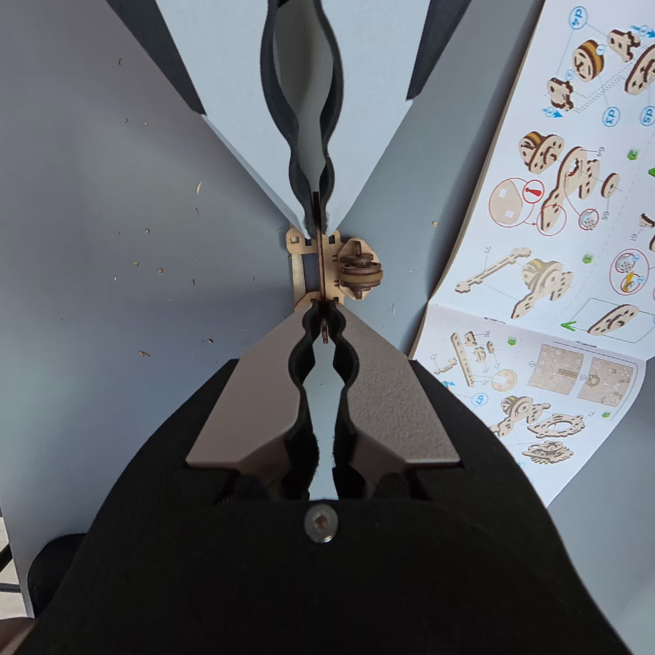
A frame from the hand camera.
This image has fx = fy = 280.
Q: Depth reading at the surface at (499, 315)?
[A] 6 inches [B] 4 inches [C] 10 inches
A: A
Q: what is distance of the surface at (591, 173) to the camera
[A] 3 inches [B] 5 inches [C] 2 inches [D] 9 inches
A: B
Q: What's the as-the-crow-flies distance from the surface at (168, 219) to the surface at (626, 277)?
[A] 6 inches [B] 2 inches [C] 4 inches [D] 9 inches
A: D
Q: From this vantage point, how far off is the surface at (168, 219)?
[A] 6 inches [B] 11 inches
A: A
Q: At what distance from the camera does the surface at (437, 90) appear?
[A] 10 inches [B] 5 inches [C] 1 inch [D] 3 inches
A: B
Q: How far does the camera sit from the surface at (626, 277)?
[A] 12 inches [B] 6 inches [C] 1 inch [D] 3 inches
A: B
